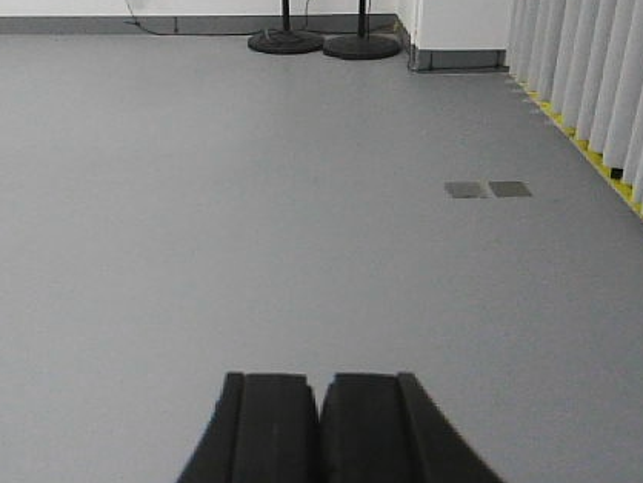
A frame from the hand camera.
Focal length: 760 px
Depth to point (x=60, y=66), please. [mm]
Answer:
3662 millimetres
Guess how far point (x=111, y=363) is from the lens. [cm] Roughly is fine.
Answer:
162 centimetres
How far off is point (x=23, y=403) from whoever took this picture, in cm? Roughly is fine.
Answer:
152 centimetres
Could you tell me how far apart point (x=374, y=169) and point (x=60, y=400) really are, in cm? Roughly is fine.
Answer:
135 centimetres
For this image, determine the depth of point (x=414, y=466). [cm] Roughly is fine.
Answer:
11 centimetres
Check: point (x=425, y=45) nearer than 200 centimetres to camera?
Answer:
no
